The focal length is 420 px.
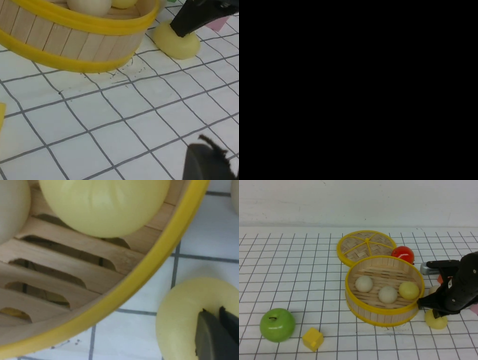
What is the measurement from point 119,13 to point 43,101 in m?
0.164

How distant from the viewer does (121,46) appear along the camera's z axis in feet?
1.450

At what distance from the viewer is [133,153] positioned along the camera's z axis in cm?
38.7

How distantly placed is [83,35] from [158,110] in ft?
0.371

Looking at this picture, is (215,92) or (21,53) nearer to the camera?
(21,53)

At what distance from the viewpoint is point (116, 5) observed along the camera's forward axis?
0.492m

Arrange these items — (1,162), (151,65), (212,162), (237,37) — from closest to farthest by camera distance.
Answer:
(212,162) < (1,162) < (151,65) < (237,37)

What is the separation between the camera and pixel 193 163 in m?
0.111

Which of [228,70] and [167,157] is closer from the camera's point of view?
[167,157]

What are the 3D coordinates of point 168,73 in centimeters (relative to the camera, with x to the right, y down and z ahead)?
(5.8, -1.9, 51.3)

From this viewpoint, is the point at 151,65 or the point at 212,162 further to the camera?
the point at 151,65

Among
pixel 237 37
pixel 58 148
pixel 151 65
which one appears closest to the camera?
pixel 58 148

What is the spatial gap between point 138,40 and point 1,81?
160mm

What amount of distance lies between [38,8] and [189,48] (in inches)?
8.61

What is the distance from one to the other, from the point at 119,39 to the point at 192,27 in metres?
0.118

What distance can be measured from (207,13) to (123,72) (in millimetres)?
117

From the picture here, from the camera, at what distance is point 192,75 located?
53.2 centimetres

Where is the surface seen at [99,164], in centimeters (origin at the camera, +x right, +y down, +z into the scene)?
(-1.7, 6.2, 35.9)

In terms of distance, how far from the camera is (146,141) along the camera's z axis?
1.332ft

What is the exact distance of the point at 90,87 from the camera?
0.428 meters

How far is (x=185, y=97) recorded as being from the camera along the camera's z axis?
1.607ft

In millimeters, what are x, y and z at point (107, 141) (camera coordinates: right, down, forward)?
(-11, 46, 382)

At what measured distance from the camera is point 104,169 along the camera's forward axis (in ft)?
1.171
